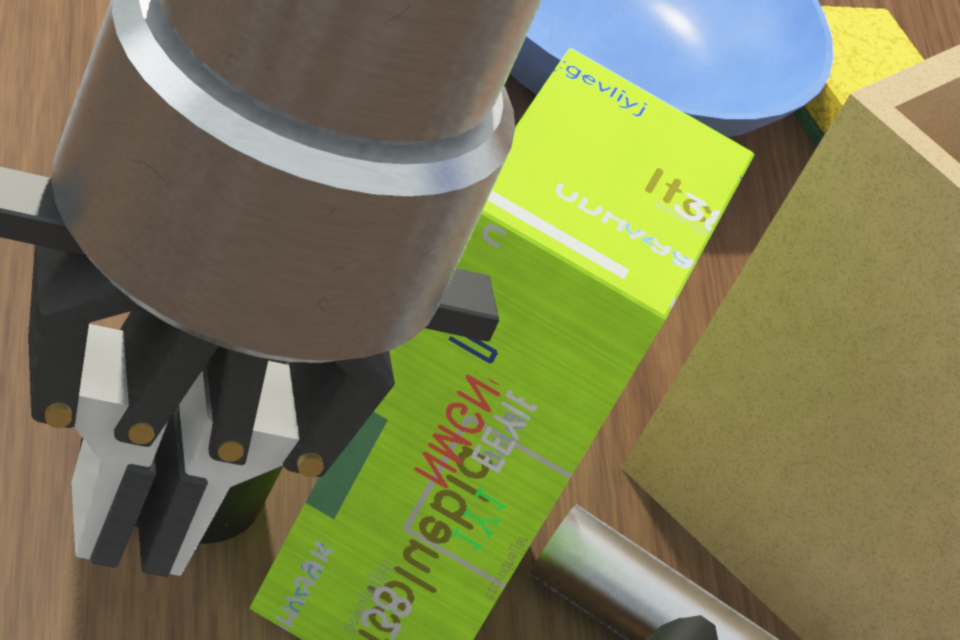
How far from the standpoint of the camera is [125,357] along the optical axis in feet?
1.847

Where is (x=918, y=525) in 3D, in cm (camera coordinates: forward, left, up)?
(99.9, -13.9, -6.5)

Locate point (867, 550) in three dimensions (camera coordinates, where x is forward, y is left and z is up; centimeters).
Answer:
(101.4, -12.4, -7.4)

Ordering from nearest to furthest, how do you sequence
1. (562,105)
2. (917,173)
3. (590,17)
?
(562,105), (917,173), (590,17)

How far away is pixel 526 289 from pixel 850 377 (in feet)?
0.587

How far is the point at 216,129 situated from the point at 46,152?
0.582 m

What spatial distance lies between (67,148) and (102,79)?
0.060 ft

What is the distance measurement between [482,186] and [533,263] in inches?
13.12

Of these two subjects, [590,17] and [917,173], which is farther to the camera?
[590,17]

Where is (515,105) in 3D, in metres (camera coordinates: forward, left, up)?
(1.202, -0.014, 0.082)

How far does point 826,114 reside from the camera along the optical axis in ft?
4.129

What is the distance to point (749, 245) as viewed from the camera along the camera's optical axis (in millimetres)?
1196

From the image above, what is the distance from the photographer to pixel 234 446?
21.95 inches

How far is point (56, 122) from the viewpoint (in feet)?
3.552

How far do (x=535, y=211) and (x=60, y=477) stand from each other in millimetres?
191

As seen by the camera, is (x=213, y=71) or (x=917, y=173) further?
(x=917, y=173)

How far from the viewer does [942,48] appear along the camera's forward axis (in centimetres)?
136.5

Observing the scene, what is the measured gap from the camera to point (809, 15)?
125.2cm

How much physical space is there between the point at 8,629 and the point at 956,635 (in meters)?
0.303

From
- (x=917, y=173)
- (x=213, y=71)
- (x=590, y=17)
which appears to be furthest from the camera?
(x=590, y=17)

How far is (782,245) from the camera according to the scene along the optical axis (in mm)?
1000

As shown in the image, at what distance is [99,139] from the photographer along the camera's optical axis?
1.687 feet
